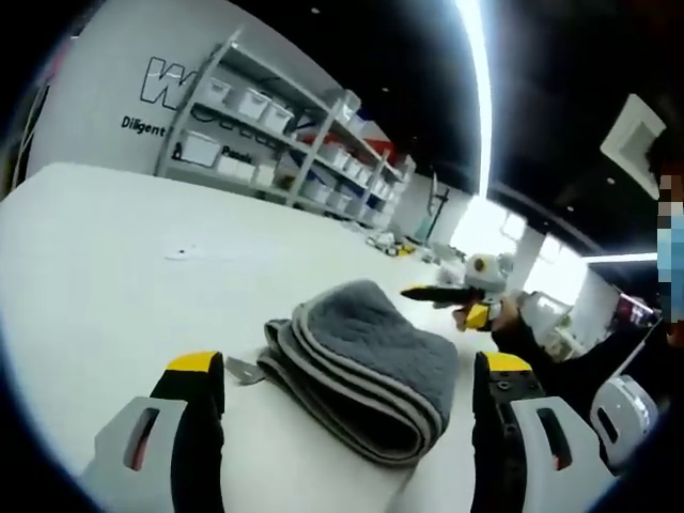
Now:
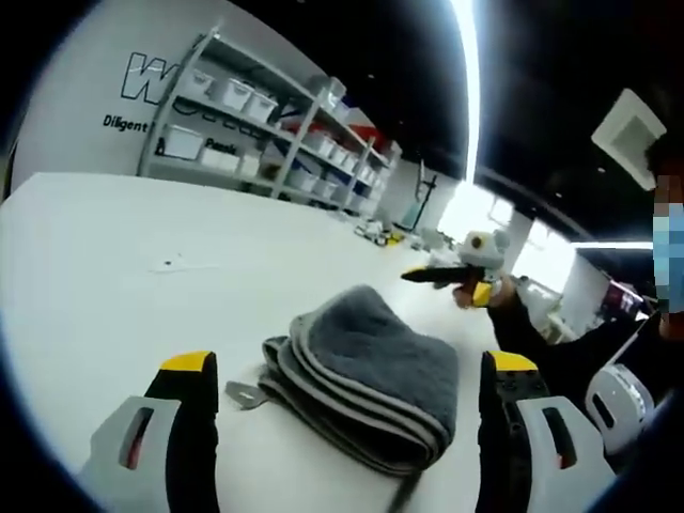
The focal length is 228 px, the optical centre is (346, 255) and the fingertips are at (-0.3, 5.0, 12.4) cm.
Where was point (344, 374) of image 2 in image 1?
[340, 353]
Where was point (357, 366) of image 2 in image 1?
[354, 348]
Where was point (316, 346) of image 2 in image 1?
[315, 327]
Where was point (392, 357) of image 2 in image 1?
[390, 345]
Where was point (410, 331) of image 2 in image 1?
[410, 325]
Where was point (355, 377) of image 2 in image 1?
[350, 356]
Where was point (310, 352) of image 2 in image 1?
[309, 331]
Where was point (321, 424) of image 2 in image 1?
[316, 407]
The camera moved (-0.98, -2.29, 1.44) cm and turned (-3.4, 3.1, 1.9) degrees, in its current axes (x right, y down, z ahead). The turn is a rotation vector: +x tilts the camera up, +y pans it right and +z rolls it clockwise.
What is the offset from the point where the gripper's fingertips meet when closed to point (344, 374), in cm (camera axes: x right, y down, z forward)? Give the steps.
Same point in image 1: (340, 353)
Lens distortion: too large to triangulate
Depth by eye ~ 15.2 cm
Right of the camera ~ -0.1 cm
Down from the camera ~ 8.8 cm
From the fingertips = (right, down, depth) - fingertips = (-0.1, 8.8, 15.2) - (-0.3, 5.0, 12.4) = (0.2, 3.8, 2.8) cm
Would closing now pinch that exact spot? no
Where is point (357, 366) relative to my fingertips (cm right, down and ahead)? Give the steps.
Same point in image 1: (354, 348)
Lens distortion: too large to triangulate
Depth by eye ~ 16.9 cm
Right of the camera ~ 0.9 cm
Down from the camera ~ 8.9 cm
From the fingertips = (right, down, depth) - fingertips = (0.9, 8.9, 16.9) - (-0.3, 5.0, 12.4) = (1.2, 3.9, 4.5) cm
Would closing now pinch that exact spot? no
